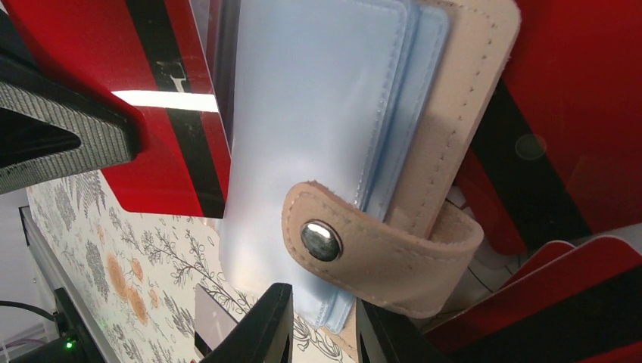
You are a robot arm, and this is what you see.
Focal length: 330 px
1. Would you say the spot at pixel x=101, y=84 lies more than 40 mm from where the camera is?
yes
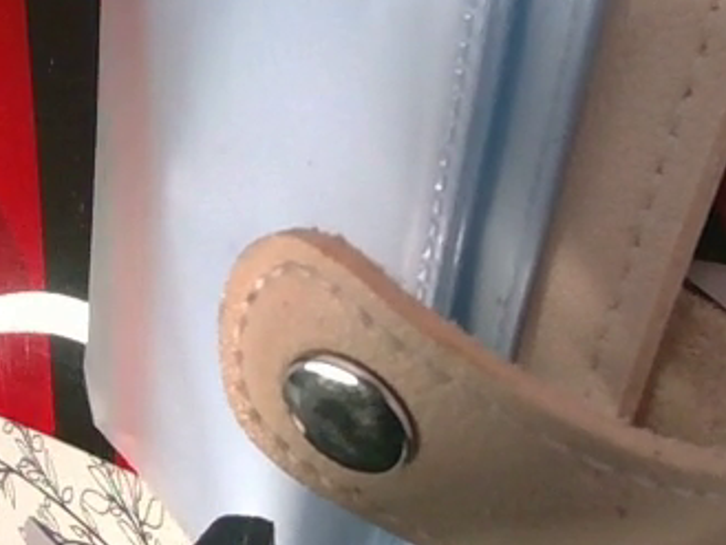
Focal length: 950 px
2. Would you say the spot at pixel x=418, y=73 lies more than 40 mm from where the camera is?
yes
